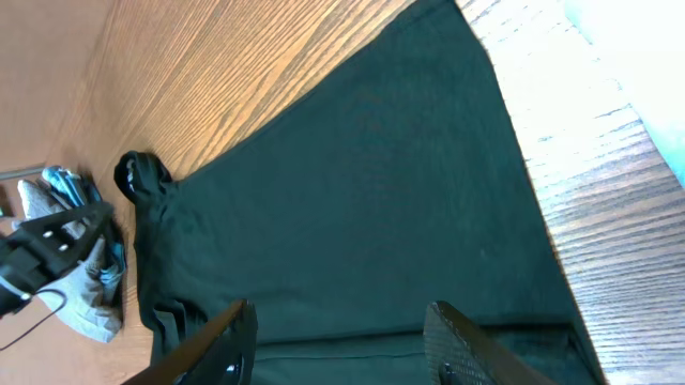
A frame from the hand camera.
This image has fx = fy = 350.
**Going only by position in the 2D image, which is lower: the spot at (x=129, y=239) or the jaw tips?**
The jaw tips.

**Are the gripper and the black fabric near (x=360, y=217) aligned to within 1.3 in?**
Nope.

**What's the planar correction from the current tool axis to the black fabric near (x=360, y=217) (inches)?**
right by 0.6, down by 2.6

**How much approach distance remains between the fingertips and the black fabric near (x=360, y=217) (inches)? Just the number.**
6.9

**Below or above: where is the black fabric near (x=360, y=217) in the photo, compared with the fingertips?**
Above.

